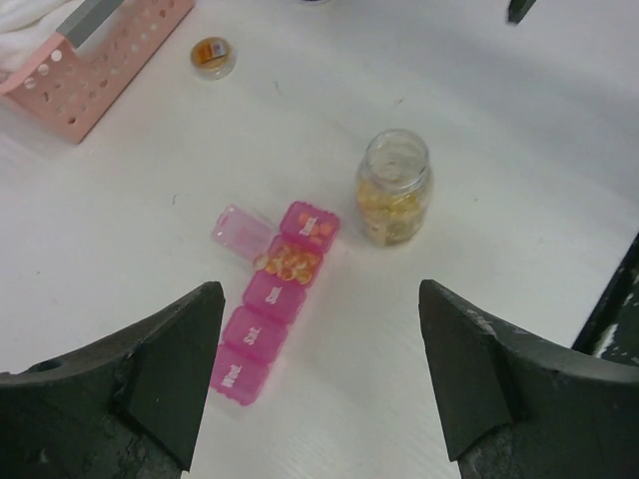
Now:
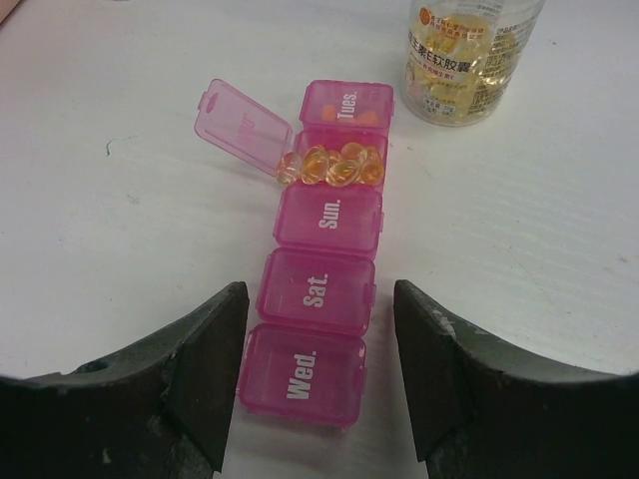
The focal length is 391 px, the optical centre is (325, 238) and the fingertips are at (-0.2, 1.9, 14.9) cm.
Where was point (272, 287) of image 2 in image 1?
[231, 327]
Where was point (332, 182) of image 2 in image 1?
[281, 276]
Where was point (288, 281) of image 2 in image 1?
[240, 326]
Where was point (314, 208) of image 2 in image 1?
[266, 288]
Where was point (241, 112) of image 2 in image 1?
[241, 225]
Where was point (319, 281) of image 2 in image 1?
[255, 330]
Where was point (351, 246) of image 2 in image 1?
[279, 317]
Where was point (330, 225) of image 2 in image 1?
[272, 301]
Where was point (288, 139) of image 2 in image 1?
[268, 239]
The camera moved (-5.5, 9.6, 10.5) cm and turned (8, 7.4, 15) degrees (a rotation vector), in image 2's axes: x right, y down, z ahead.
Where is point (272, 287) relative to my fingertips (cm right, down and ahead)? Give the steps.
Same point in image 1: (231, 327)
Lens distortion: small
With the camera's turn undone = (231, 327) rotated by (-8, -7.4, -15) degrees = (207, 421)
Shift in y = 421 - 287 = 134 px
Pixels from centre = 421 - 238 = 183 px
Depth = (focal length * move down - pixels from centre * move ahead) / shift = (391 * 9.6 - 183 * 10.5) / 134 = (3753.6 - 1921.5) / 134 = 1832.1 / 134 = 13.7 cm
Right of the camera = (x - centre x) * depth / focal length = (272 - 325) * 13.7 / 391 = -1.9 cm
Down from the camera = (y - centre y) * depth / focal length = (287 - 238) * 13.7 / 391 = 1.7 cm
Offset = (right, down, depth) - fingertips = (-1.9, 1.7, 13.7) - (-0.2, 1.9, 14.9) = (-1.7, -0.2, -1.2) cm
Between the fingers? maybe
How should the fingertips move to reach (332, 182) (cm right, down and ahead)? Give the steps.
Same point in image 1: (281, 276)
Lens distortion: small
With the camera's turn undone = (281, 276) rotated by (-8, -7.4, -15) degrees = (247, 351)
Shift in y = 351 - 182 = 169 px
Pixels from centre = 351 - 238 = 113 px
Depth = (focal length * move down - pixels from centre * move ahead) / shift = (391 * 9.6 - 113 * 10.5) / 169 = (3753.6 - 1186.5) / 169 = 2567.1 / 169 = 15.2 cm
Right of the camera = (x - centre x) * depth / focal length = (332 - 325) * 15.2 / 391 = 0.3 cm
Down from the camera = (y - centre y) * depth / focal length = (182 - 238) * 15.2 / 391 = -2.2 cm
Offset = (right, down, depth) - fingertips = (0.3, -2.2, 15.2) - (-0.2, 1.9, 14.9) = (0.5, -4.1, 0.3) cm
Between the fingers? no
